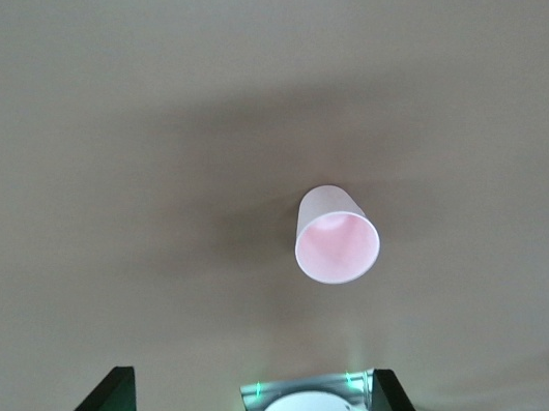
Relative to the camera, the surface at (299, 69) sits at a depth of 14.6 in.
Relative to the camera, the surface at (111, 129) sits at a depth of 15.3 in.
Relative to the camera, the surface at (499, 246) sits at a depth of 18.5 in.
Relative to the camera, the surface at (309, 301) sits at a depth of 19.5 in.
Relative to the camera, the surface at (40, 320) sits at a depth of 19.4 in.
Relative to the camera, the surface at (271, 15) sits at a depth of 13.8 in.
